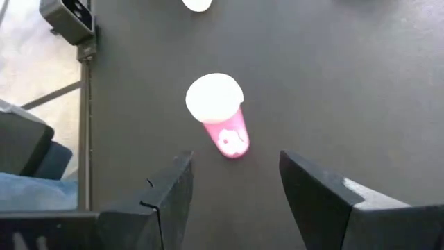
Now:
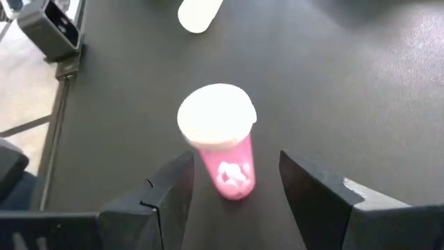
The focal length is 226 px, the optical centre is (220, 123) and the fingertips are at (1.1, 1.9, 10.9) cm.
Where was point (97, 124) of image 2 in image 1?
[120, 101]
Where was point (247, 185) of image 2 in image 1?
[243, 147]
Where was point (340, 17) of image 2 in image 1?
out of view
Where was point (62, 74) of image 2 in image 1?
[83, 56]
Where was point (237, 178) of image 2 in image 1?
[235, 141]
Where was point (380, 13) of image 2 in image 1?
out of view
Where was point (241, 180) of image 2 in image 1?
[238, 142]
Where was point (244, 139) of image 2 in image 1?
[237, 112]
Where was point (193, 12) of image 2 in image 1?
out of view
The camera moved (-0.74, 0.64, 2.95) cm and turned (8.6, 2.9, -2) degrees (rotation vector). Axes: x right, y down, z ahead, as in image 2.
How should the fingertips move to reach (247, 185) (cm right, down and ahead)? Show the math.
In image 1: (243, 147)
Lens distortion: small
With the camera's turn undone = (243, 147) rotated by (-8.6, -2.9, 2) degrees = (230, 183)
Disparity in x = 230 - 247 = -17 px
Pixels from centre = 230 - 220 = 10 px
Depth = (focal length × move right - pixels from centre × move ahead) / disparity = (226 × (-0.74) - 10 × 2.95) / (-17) = (-167.24 - 29.5) / (-17) = -196.74 / (-17) = 11.6 cm
Right of the camera = (x - centre x) × depth / focal length = (247 - 220) × 11.6 / 226 = 1.4 cm
Down from the camera = (y - centre y) × depth / focal length = (185 - 123) × 11.6 / 226 = 3.2 cm
From the fingertips = (right, down, depth) - fingertips = (1.4, 3.2, 11.6) - (1.1, 1.9, 10.9) = (0.3, 1.3, 0.7) cm
Between the fingers? maybe
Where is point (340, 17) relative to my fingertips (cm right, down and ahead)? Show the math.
In image 1: out of view, so can't triangulate
Depth by eye ≈ 20.3 cm
Right of the camera = (x - centre x) × depth / focal length = (340 - 220) × 20.3 / 226 = 10.8 cm
Down from the camera = (y - centre y) × depth / focal length = (17 - 123) × 20.3 / 226 = -9.5 cm
From the fingertips = (right, down, depth) - fingertips = (10.8, -9.5, 20.3) - (1.1, 1.9, 10.9) = (9.7, -11.4, 9.4) cm
Between the fingers? no
